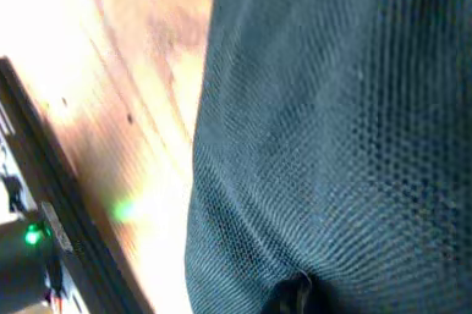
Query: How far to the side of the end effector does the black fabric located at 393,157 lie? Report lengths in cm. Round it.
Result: Right 2 centimeters.
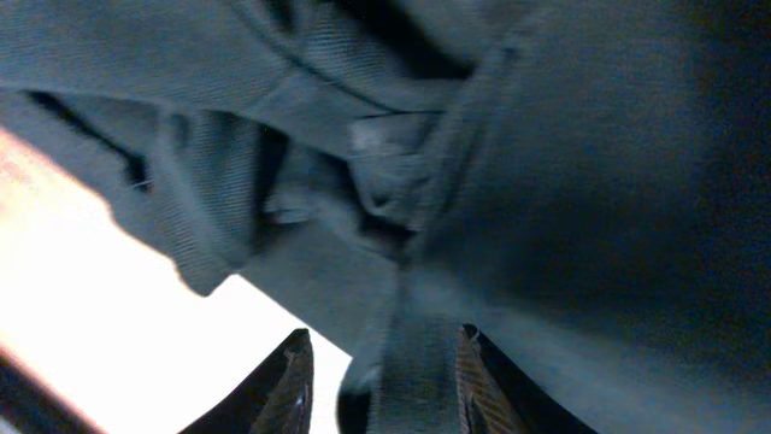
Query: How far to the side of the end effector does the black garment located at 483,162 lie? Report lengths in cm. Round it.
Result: Right 3 centimeters.
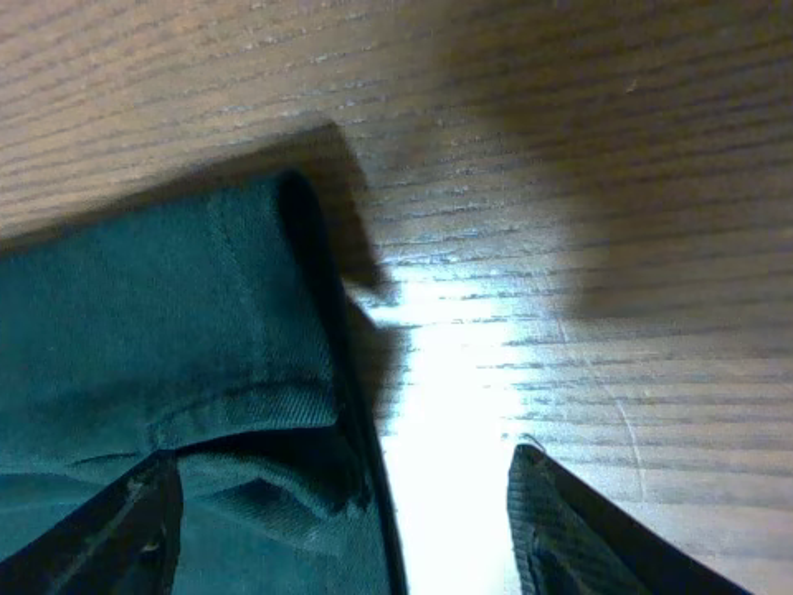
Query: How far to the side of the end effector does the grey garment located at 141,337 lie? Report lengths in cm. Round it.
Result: Left 5 centimeters.
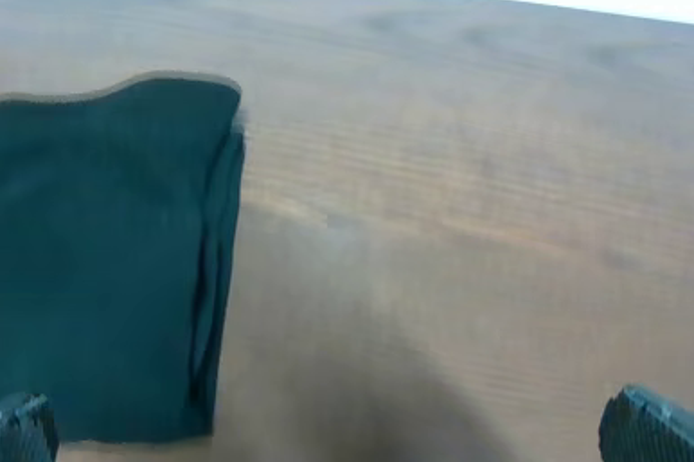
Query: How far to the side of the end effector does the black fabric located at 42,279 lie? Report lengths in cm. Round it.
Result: Left 12 centimeters.
